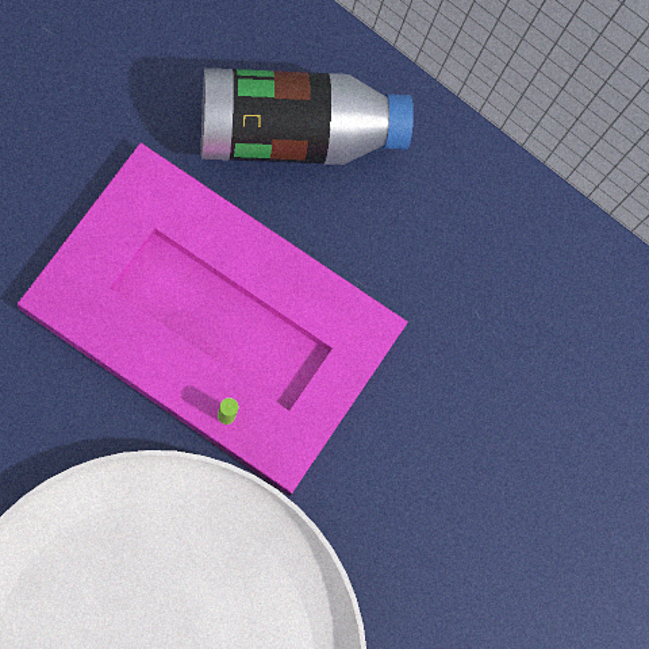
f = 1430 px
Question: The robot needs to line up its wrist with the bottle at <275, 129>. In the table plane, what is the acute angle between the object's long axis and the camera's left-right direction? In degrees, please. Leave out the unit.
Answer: 0

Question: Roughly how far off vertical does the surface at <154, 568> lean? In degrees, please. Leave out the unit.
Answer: 90

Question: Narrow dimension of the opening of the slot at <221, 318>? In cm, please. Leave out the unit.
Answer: 4

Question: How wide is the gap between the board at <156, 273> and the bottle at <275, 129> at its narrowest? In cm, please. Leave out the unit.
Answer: 1

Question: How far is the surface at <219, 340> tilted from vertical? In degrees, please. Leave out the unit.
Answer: 90

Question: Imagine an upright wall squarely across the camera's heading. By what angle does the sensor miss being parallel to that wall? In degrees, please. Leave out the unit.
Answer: 74

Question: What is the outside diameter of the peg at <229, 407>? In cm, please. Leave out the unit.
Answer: 1

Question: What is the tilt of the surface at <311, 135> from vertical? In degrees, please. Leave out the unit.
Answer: 44

